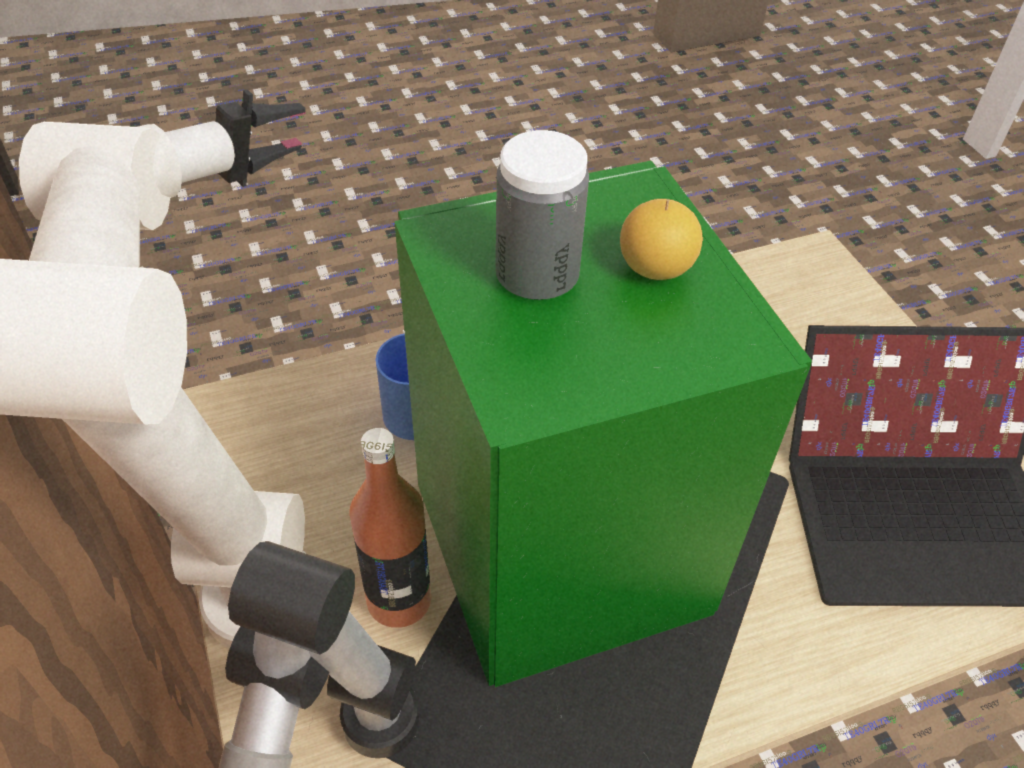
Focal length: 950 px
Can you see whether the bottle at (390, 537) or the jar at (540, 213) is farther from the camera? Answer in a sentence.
When the bottle at (390, 537) and the jar at (540, 213) are compared by camera distance, the farther is the bottle.
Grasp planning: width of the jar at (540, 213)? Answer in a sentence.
To grasp the jar at (540, 213), the gripper must open about 72mm.
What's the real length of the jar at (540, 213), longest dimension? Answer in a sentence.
The physical length of the jar at (540, 213) comes to roughly 140mm.
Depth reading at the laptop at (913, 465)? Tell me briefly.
The laptop at (913, 465) sits 1248mm from the camera.
